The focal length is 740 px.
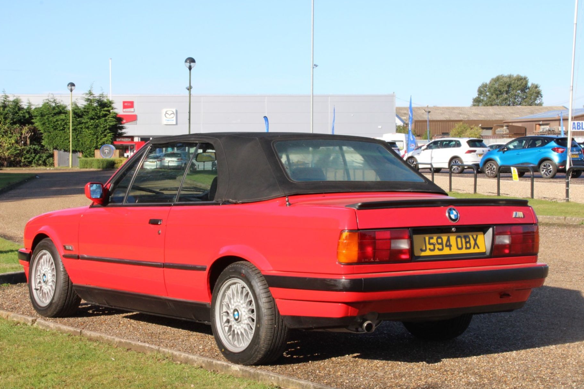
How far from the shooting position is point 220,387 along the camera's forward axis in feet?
13.9

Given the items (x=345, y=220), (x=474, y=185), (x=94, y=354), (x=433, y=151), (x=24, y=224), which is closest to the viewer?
(x=345, y=220)

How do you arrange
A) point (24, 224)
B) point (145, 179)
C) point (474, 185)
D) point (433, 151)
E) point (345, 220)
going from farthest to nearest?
point (433, 151) > point (474, 185) > point (24, 224) > point (145, 179) > point (345, 220)

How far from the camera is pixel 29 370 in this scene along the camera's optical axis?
464 centimetres

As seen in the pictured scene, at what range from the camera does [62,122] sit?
55.8 meters

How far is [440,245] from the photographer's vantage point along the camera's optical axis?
14.8 ft

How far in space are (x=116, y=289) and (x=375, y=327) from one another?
250cm

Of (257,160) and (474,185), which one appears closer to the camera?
(257,160)

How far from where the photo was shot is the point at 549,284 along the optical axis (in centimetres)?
795

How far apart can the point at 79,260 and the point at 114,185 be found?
2.29ft

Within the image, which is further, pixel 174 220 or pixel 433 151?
pixel 433 151

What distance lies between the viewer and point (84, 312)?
688 cm

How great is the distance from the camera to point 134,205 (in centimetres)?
581

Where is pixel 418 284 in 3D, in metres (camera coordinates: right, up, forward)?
(0.74, -0.53, 4.34)

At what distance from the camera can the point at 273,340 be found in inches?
181

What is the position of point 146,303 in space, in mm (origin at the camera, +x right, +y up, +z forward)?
(-1114, -836, 5664)

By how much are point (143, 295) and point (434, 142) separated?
32.1m

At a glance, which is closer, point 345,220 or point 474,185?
point 345,220

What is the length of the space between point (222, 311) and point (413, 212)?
1480mm

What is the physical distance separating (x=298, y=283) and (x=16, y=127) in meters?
54.1

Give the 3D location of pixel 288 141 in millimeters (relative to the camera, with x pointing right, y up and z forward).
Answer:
(-23, 383, 5381)

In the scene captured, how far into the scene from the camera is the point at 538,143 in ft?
99.5

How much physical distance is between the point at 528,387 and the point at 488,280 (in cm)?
69
